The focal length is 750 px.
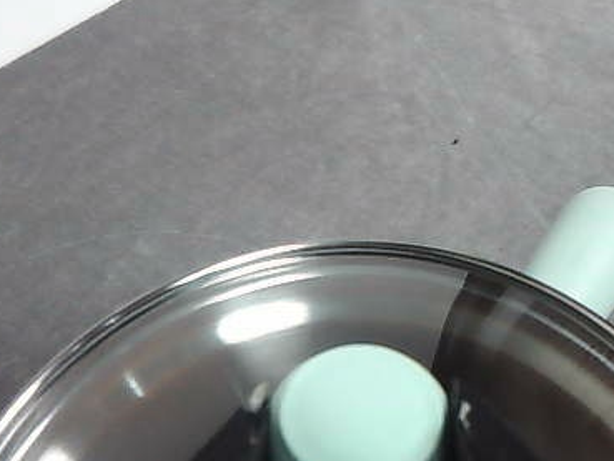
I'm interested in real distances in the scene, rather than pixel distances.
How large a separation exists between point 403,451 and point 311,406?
0.02m

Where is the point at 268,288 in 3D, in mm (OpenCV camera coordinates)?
(-10, 15, 194)

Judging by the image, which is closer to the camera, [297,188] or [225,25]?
[297,188]

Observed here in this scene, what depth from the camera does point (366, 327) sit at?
0.625 feet

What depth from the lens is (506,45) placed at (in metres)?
0.52

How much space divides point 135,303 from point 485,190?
0.909 ft

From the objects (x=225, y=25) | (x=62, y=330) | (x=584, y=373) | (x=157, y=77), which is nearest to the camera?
(x=584, y=373)

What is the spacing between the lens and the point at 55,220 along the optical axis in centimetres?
41.6

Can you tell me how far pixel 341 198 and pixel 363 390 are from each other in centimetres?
30.4

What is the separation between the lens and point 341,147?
452 mm

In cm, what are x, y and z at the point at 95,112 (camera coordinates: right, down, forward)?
(-13.0, -7.3, 48.1)

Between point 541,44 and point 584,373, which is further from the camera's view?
point 541,44

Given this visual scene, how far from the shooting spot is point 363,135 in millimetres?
458

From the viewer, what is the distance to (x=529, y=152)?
0.44m

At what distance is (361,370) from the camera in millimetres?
123

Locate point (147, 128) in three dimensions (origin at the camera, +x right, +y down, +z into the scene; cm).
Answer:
(-9.7, -6.2, 46.8)

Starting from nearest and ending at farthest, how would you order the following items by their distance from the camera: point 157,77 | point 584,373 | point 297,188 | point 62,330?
point 584,373, point 62,330, point 297,188, point 157,77

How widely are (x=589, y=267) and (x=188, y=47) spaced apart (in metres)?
0.37

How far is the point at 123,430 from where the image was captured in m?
0.18

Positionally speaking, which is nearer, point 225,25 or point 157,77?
point 157,77

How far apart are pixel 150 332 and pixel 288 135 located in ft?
0.95

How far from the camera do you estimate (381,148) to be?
1.474ft

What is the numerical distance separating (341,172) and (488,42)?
0.17 m
